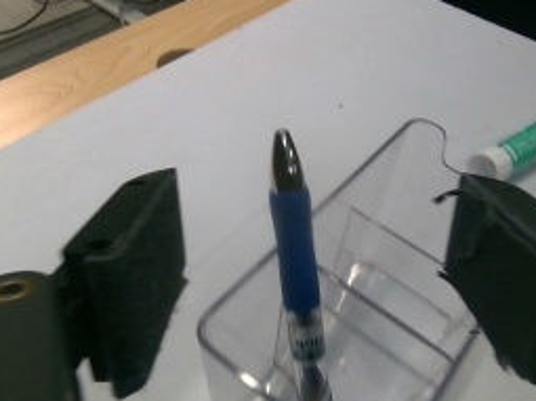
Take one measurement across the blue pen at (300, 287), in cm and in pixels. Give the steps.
True size ≈ 1.1 cm
Endpoints: (282, 290), (317, 286)
Size in pixels = √((317 - 282)² + (290 - 286)²) = 35 px
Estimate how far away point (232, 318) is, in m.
0.135
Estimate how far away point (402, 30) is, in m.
0.432
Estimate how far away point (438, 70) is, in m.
0.395
